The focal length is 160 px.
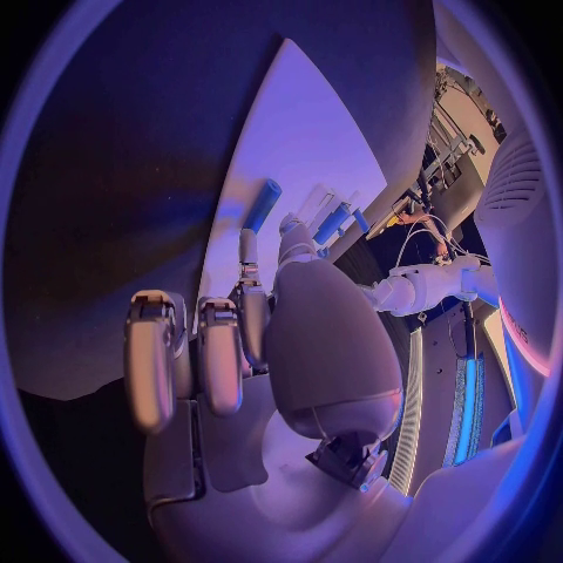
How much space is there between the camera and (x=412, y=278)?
1.101 feet

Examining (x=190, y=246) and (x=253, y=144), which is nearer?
(x=253, y=144)

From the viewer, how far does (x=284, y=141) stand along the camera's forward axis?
9.2 cm

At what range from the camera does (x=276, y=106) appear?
0.069 m

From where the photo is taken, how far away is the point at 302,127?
0.293 ft

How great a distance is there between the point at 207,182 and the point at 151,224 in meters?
0.043

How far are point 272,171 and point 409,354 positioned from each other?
348.2 centimetres

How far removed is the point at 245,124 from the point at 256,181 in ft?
0.127

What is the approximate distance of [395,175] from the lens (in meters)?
0.293

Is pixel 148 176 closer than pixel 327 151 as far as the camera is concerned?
Yes

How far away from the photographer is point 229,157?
0.278ft

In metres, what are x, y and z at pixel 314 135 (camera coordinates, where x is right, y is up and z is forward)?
(0.029, 0.090, 0.101)

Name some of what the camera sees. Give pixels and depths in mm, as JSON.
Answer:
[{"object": "blue peg", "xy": [262, 205], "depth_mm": 115}]

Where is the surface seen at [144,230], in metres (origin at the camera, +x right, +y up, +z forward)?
(-0.088, 0.027, 0.081)

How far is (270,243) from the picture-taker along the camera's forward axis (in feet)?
0.670

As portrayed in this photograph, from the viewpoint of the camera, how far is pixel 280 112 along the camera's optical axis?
0.241 feet

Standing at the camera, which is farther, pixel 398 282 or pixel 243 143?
pixel 398 282

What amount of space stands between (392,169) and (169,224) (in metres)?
0.386
